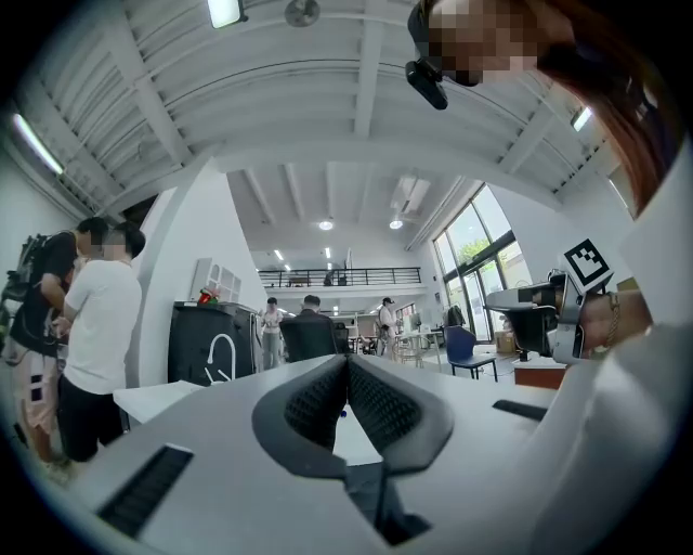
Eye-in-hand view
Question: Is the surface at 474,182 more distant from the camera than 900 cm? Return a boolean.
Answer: false

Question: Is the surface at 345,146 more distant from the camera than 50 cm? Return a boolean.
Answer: true

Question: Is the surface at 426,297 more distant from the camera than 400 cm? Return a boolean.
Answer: true

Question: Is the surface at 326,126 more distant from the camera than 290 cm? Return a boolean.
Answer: false

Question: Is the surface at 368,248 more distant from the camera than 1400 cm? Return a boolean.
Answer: false

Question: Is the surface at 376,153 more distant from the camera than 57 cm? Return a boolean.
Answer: true

